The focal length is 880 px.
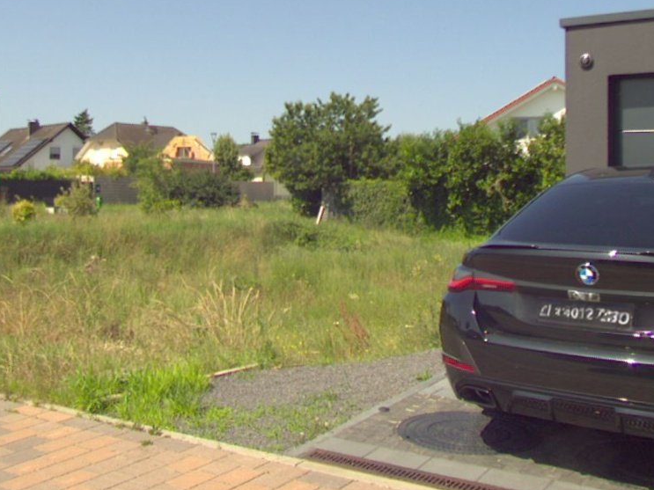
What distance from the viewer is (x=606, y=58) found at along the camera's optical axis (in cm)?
849

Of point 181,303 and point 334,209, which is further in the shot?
point 334,209

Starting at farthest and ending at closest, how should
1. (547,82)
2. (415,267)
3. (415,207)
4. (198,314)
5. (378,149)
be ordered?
(547,82)
(378,149)
(415,207)
(415,267)
(198,314)

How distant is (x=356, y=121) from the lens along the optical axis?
1824 inches

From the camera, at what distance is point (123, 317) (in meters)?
17.7

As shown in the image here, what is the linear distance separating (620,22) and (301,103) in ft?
127

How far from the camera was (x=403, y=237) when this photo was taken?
43.0m

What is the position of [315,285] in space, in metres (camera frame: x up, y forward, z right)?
(-1.04, 24.28, -0.37)

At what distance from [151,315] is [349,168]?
3102 centimetres

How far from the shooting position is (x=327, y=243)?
35974 millimetres

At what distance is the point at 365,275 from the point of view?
25.4 m

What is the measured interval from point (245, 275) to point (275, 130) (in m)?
25.4

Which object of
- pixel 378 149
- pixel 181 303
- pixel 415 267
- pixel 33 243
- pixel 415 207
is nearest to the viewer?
pixel 181 303

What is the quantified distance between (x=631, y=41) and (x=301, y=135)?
38.5 meters

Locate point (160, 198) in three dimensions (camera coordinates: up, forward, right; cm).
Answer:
(206, 3940, -762)

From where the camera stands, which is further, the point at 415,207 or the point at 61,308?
the point at 415,207

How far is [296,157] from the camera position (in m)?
45.8

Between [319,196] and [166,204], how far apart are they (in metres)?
16.9

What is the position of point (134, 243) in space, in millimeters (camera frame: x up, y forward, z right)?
(46, 26574, -5949)

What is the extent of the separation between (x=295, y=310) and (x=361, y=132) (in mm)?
26933

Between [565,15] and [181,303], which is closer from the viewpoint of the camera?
[565,15]

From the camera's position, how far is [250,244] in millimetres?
31871

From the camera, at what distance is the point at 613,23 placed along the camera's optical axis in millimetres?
8536
